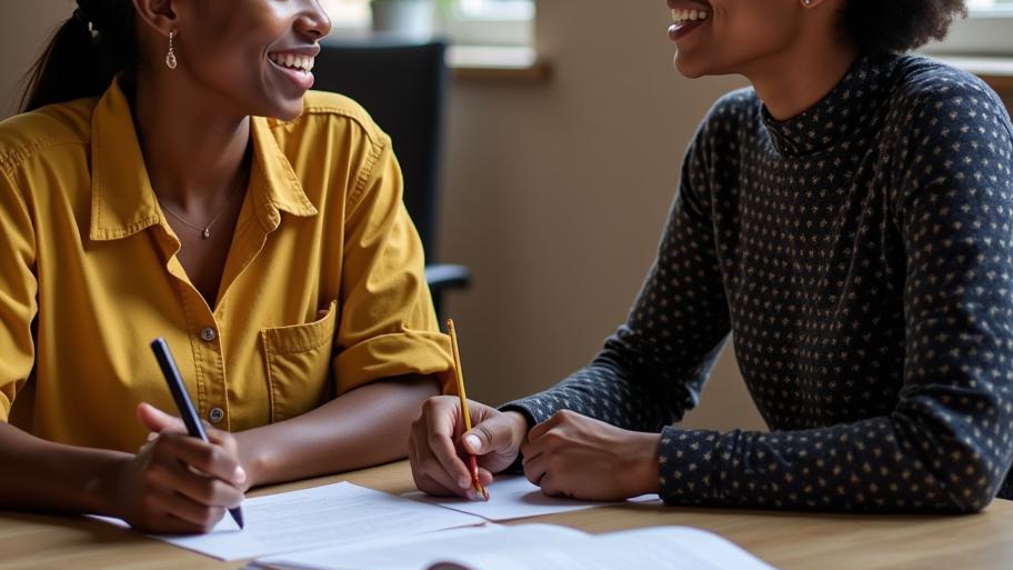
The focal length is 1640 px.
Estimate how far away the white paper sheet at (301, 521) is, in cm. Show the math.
Edge pixels: (166, 538), (446, 504)
Physical size ≈ 23.2 cm
Size in pixels = √((446 − 166)² + (538 − 504)²) = 282 px
Distance = focal length × physical size ÷ size in pixels = 1640 × 23.2 ÷ 282 = 134.9 cm
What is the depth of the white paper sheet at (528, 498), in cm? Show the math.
Edge pixels: (403, 495), (660, 504)
Physical size ≈ 22.1 cm
Size in pixels = √((660 − 403)² + (504 − 495)²) = 257 px
Distance = focal length × physical size ÷ size in pixels = 1640 × 22.1 ÷ 257 = 141.0 cm
